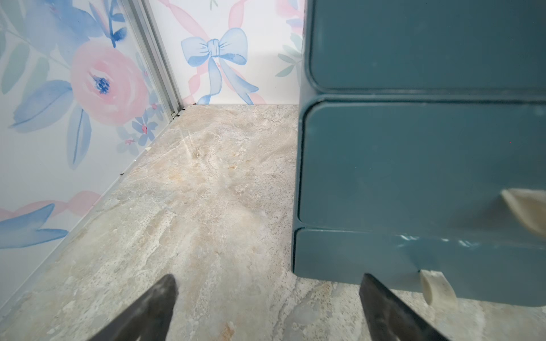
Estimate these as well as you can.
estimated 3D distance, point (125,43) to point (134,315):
449 mm
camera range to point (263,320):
144 mm
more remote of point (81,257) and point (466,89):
point (81,257)
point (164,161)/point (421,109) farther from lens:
point (164,161)
